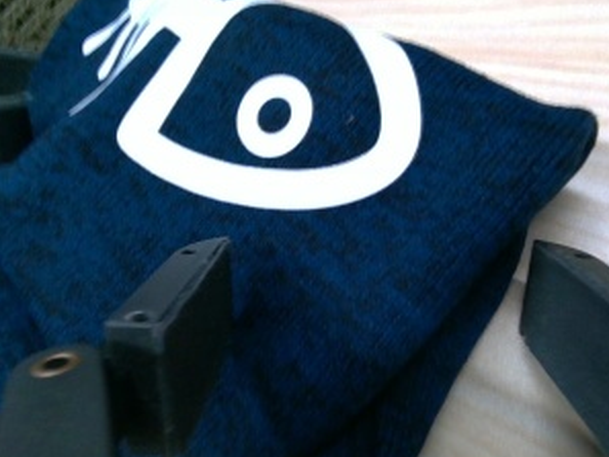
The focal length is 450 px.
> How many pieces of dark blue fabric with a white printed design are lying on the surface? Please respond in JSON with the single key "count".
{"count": 1}
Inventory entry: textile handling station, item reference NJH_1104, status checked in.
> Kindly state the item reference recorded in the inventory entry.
The item reference recorded in the entry is NJH_1104.
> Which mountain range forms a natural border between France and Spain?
The Pyrenees form a natural border between France and Spain.
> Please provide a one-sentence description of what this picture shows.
A dark blue piece of fabric with a white printed design lies on a pale, wood-grained surface, with dark gripper parts visible at the edges of the view.
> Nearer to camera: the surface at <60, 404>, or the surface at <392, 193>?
surface at <60, 404>
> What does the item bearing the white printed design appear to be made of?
Soft knitted fabric
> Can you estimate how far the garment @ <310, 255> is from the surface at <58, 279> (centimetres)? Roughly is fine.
8
